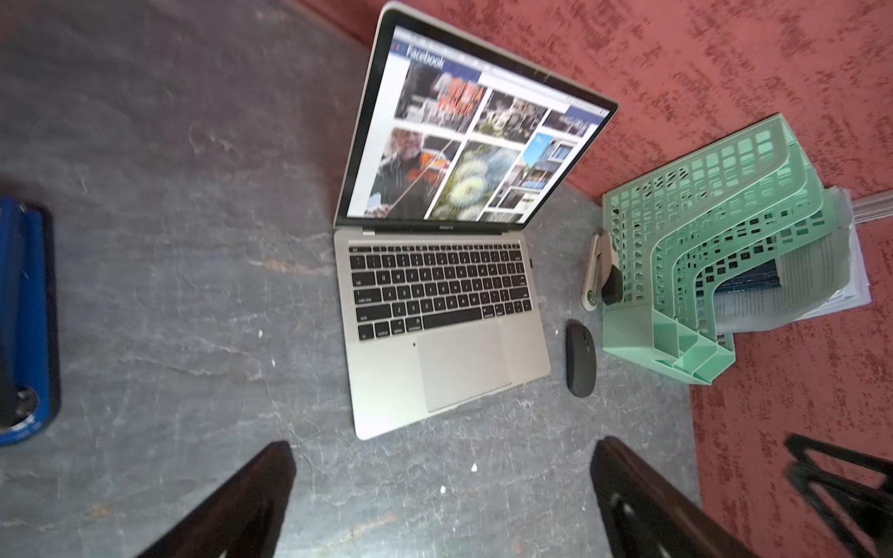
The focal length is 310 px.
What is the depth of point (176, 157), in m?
0.296
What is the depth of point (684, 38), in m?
0.395
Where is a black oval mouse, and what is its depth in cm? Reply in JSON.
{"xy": [581, 347], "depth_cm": 51.6}
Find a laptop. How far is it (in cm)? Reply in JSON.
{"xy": [476, 130], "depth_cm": 32.1}
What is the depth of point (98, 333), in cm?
24.5
